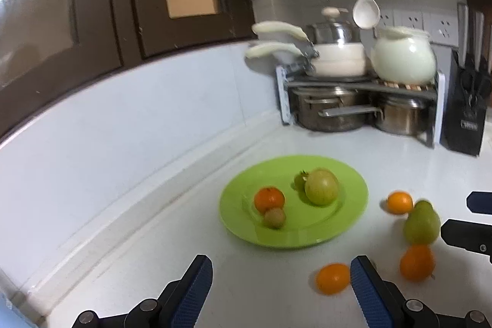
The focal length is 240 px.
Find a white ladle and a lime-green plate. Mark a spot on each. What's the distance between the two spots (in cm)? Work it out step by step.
White ladle: at (365, 12), depth ≈ 41.6 cm
Lime-green plate: at (310, 225), depth ≈ 30.6 cm
Offset in the image plane ≈ 51.5 cm
Depth offset = 41.6 − 30.6 = 11.0 cm
Straight-line distance = √(offset in the image plane² + depth offset²) = √(51.5² + 11.0²) = 52.7 cm
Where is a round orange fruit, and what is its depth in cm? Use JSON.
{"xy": [333, 276], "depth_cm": 21.4}
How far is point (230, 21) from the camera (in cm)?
47.1
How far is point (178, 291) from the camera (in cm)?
8.2
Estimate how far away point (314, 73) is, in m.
0.51
